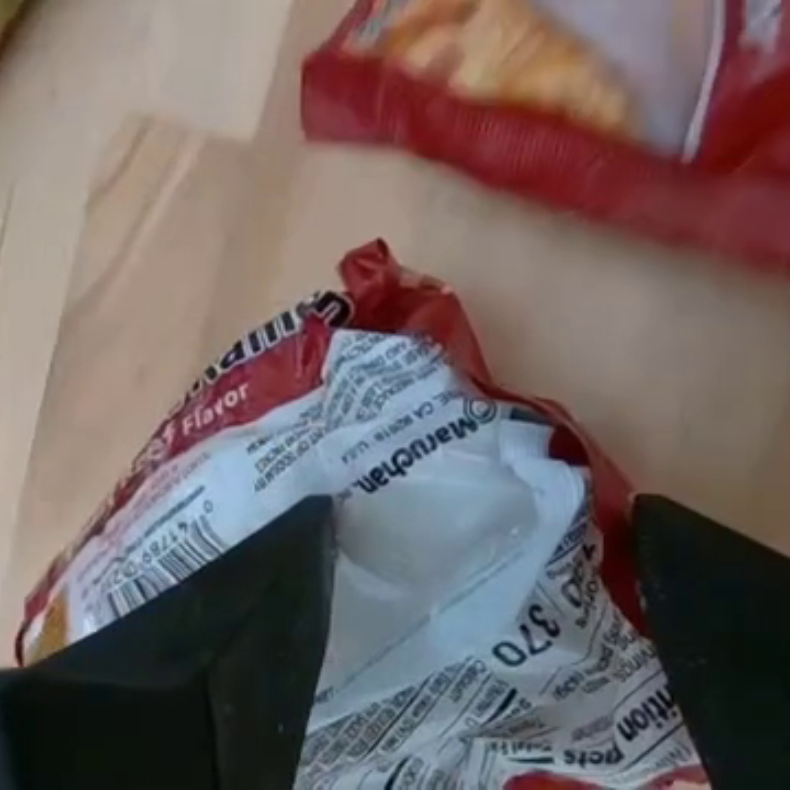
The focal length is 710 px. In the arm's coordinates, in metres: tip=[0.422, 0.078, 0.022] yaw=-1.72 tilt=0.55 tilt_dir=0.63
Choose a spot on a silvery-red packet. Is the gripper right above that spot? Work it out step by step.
Silvery-red packet: pixel (385, 547)
Spot straight below the gripper: (493, 519)
Offset right in the picture ≈ -0.013 m
Offset up in the picture ≈ -0.003 m
Picture right, in the arm's axes = (cos(yaw), sin(yaw)) = (cos(-1.72), sin(-1.72)) = (-0.149, -0.989)
Picture up, in the arm's axes = (-sin(yaw), cos(yaw)) = (0.989, -0.149)
Move = offset right × picture right + offset up × picture up = -0.013 × (-0.149, -0.989) + (-0.003) × (0.989, -0.149) = (-0.001, 0.013) m
Target = tip + move = (0.422, 0.078) + (-0.001, 0.013) = (0.421, 0.091) m
Length of the move = √((-0.001)² + 0.013²) = 0.013 m
Lined up (within 0.02 m)? 0.013 < 0.02, so yes
